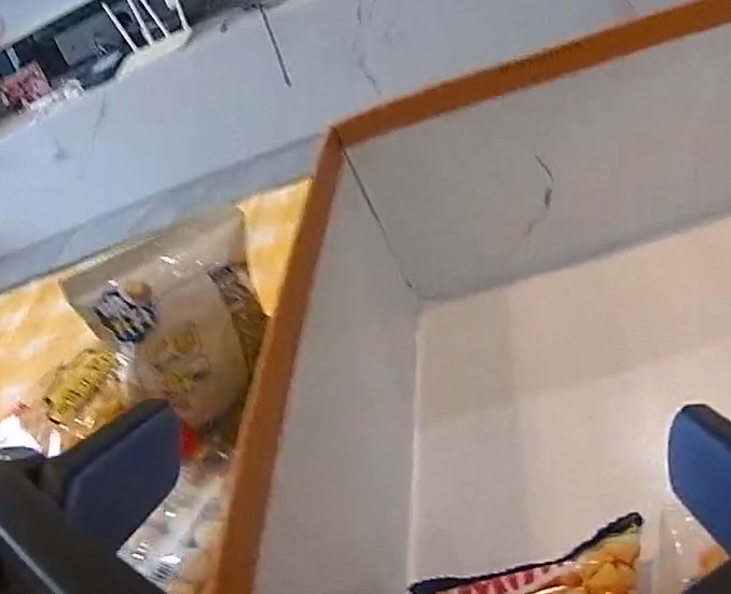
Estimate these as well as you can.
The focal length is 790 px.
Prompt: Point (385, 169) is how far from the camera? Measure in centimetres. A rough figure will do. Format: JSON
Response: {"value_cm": 38}

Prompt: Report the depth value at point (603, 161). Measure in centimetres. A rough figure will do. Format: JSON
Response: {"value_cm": 37}

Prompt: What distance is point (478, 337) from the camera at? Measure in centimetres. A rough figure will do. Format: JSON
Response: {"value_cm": 40}

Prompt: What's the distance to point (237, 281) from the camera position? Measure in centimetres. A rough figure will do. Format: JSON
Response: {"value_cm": 37}

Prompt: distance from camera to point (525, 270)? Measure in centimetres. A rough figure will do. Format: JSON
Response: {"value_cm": 41}

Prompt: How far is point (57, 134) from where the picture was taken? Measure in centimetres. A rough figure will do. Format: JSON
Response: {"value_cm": 191}

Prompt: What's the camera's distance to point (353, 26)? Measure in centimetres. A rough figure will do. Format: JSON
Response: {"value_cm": 168}

